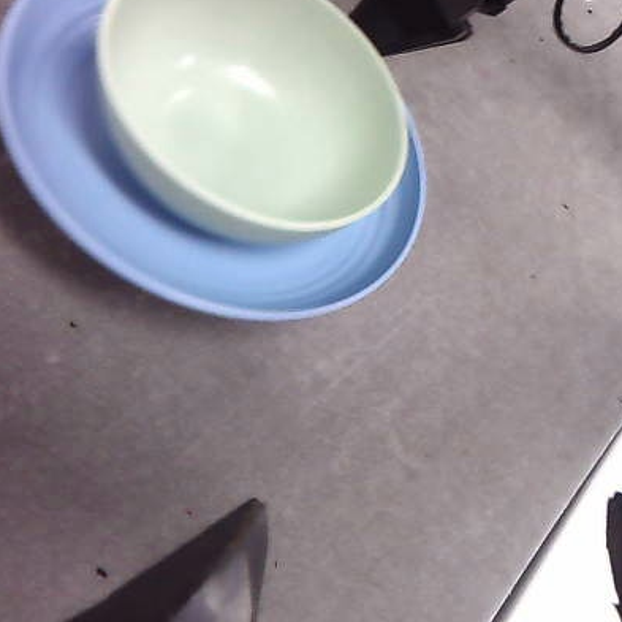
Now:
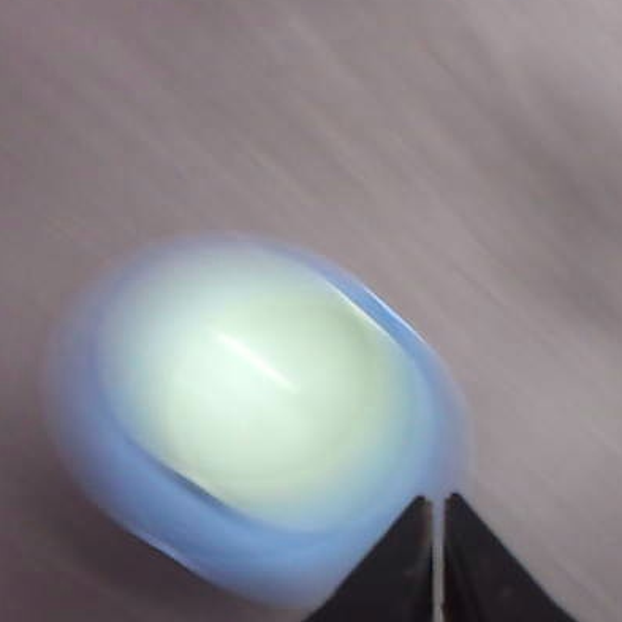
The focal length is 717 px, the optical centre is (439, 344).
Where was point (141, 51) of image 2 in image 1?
out of view
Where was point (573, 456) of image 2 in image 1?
[415, 341]
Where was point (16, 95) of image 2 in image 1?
out of view
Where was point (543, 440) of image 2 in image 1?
[385, 323]
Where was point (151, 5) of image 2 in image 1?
out of view
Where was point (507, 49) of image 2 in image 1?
out of view
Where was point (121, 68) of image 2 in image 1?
out of view
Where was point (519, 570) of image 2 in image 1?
on the gripper
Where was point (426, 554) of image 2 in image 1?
on the gripper
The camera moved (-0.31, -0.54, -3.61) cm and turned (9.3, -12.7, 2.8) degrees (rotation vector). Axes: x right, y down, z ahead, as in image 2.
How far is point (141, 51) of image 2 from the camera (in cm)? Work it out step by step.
Match in image 1: out of view, so can't triangulate
Depth by eye ≈ 61.0 cm
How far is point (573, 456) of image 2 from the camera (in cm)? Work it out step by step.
Match in image 1: (415, 341)
Lens distortion: small
Without the rotation = (415, 341) rotated by (-9.3, 12.7, -2.8) degrees = (579, 457)
Disparity in x = 579 - 573 = 6 px, too small to triangulate
Depth by eye ≈ 45.7 cm
